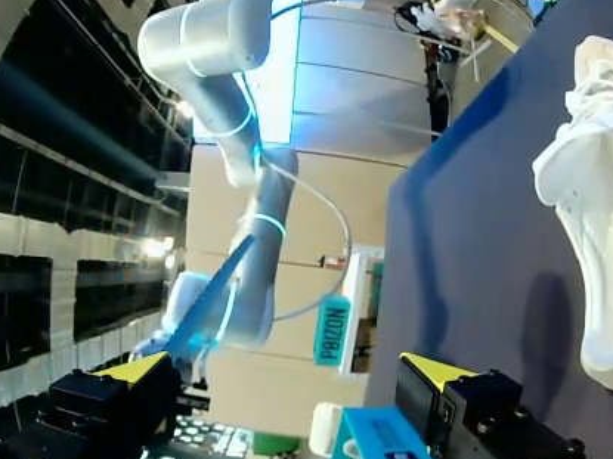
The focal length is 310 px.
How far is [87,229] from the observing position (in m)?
4.821

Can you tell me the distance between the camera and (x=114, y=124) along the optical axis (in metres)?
4.946

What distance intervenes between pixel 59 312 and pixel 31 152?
279.9cm

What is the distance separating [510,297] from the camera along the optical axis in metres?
0.353

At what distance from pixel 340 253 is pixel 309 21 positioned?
198.8 centimetres

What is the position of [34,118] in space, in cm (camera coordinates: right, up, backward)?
(-413.0, 177.9, -321.1)

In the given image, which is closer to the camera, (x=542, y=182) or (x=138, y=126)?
(x=542, y=182)

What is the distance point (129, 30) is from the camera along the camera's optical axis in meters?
4.411

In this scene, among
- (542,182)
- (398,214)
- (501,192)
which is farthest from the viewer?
(398,214)

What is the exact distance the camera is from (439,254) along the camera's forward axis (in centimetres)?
60.9

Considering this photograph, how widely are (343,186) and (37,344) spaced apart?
18.053ft

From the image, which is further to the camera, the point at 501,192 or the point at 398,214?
the point at 398,214

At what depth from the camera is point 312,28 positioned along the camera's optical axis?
227.9cm

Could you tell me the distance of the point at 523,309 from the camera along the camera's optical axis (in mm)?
319

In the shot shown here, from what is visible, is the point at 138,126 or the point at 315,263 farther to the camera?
the point at 138,126

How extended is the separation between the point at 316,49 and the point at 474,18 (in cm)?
129.7

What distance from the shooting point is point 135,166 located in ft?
18.722

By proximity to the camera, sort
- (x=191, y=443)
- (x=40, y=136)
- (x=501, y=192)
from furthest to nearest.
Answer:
(x=191, y=443)
(x=40, y=136)
(x=501, y=192)

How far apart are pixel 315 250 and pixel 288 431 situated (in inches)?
64.99

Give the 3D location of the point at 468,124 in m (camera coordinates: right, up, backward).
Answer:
(0.311, 0.200, -0.514)

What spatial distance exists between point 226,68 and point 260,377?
243.9cm

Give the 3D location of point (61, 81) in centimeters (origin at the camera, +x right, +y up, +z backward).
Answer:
(-389.1, 245.9, -345.6)

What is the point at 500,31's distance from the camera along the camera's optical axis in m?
1.341
